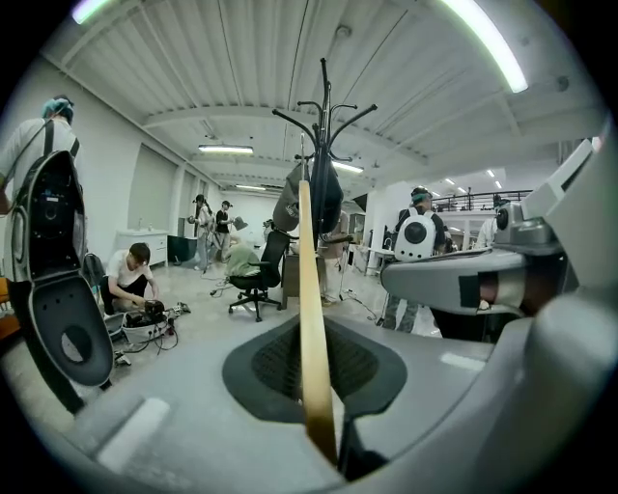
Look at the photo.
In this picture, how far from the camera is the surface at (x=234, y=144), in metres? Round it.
about 2.77 m
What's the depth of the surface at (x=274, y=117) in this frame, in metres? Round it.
about 1.76 m
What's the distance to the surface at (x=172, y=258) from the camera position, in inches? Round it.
about 108 in
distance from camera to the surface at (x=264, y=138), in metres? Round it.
about 2.62 m
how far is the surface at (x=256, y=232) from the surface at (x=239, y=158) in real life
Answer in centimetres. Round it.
about 246 cm
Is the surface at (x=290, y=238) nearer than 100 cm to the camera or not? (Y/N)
N
